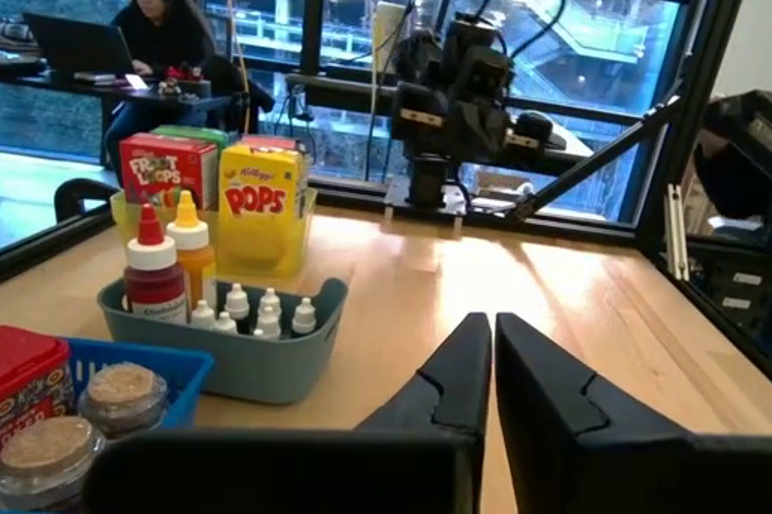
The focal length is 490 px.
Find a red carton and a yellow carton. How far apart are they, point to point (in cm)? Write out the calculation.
Red carton: at (167, 162), depth ≈ 45.8 cm
Yellow carton: at (264, 216), depth ≈ 49.1 cm
Gap in the image plane ≈ 9.5 cm
Depth gap = 49.1 - 45.8 = 3.3 cm
Distance = √(gap in the image plane² + depth gap²) = √(9.5² + 3.3²) = 10.1 cm
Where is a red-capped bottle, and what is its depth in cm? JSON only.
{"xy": [155, 271], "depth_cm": 31.4}
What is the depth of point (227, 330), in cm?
33.8
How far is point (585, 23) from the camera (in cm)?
337.8
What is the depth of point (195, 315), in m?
0.344
